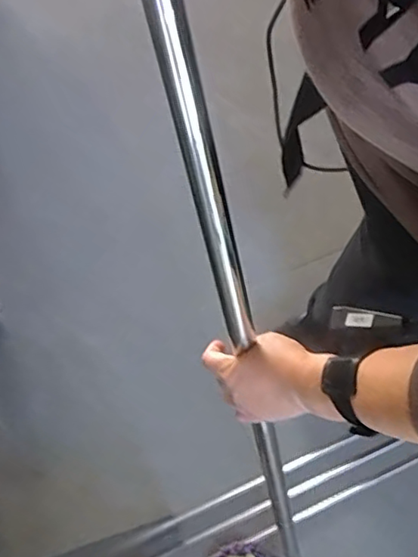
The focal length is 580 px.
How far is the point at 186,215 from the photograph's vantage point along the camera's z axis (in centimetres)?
136.1

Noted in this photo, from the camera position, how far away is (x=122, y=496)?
3.790ft

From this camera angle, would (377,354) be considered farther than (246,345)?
No

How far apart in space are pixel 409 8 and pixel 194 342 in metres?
1.108

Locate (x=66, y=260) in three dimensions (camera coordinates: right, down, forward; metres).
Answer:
(-0.301, -0.037, 1.387)

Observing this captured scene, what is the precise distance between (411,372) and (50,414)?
3.263ft

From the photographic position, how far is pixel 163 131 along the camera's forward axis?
1464mm

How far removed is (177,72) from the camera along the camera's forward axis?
38.6cm

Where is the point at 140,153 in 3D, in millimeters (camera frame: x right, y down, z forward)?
(-151, -296, 1474)

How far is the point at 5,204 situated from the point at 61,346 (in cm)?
36.3

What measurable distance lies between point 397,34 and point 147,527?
1.082 metres

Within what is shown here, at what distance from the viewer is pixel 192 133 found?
41.4 cm

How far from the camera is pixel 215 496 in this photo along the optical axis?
1.129 meters

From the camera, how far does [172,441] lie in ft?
3.940

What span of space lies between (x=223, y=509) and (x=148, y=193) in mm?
718

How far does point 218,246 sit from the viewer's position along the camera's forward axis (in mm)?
474

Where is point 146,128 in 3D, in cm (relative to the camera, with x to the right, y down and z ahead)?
(-13.8, -36.3, 149.5)

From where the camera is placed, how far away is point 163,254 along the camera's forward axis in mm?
1353

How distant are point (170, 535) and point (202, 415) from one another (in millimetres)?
234
